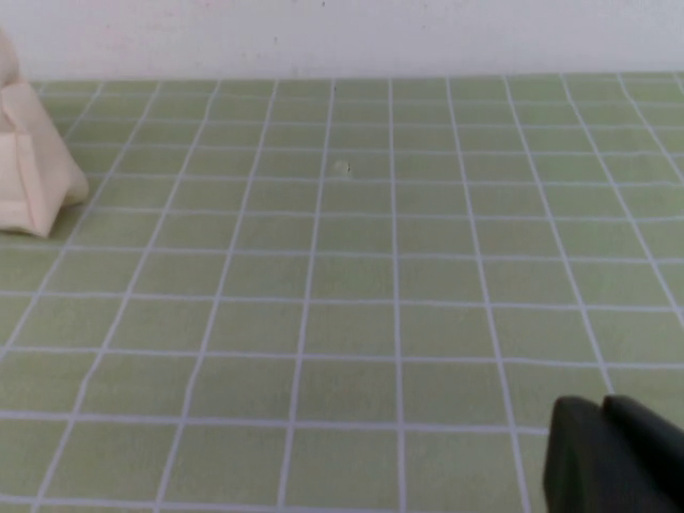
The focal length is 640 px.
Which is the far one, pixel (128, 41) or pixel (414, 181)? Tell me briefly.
Pixel (128, 41), by depth.
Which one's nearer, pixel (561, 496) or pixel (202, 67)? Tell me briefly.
Pixel (561, 496), by the look of it.
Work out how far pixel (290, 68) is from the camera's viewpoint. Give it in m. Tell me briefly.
It's 0.566 m away.
